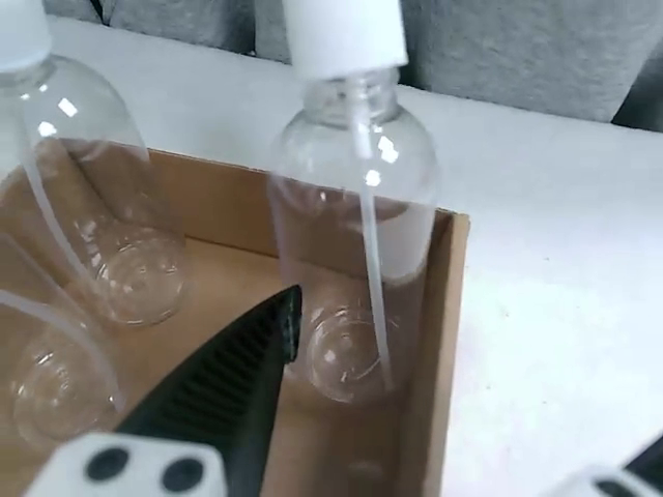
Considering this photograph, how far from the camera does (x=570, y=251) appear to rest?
21.6cm

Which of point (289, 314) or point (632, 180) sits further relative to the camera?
point (632, 180)

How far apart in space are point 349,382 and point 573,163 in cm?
16.8

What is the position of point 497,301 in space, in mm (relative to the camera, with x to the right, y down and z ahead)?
(73, 24, 201)

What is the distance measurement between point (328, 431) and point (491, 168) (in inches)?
6.15

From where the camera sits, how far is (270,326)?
0.119 metres

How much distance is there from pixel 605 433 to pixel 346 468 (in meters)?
0.095

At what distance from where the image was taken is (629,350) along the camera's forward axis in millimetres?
189

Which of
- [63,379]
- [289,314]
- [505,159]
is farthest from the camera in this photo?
[505,159]

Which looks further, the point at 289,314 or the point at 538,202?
the point at 538,202

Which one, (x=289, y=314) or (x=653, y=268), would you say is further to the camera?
(x=653, y=268)

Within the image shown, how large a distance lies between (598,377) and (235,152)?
196 mm

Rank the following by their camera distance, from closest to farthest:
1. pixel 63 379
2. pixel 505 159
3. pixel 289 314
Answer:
pixel 289 314 < pixel 63 379 < pixel 505 159

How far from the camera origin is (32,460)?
6.49 inches

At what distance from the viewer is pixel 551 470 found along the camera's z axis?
0.164 metres

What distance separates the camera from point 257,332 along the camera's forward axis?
0.117m

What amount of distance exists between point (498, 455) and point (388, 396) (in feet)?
0.140

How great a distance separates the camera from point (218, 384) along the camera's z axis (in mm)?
97

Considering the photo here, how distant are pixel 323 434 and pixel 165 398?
0.302ft

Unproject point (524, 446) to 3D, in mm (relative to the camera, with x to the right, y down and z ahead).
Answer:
(71, 72, 169)

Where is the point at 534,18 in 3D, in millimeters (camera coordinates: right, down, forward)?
(95, -103, 214)

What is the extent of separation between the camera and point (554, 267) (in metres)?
0.211

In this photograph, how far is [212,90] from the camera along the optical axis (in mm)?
279
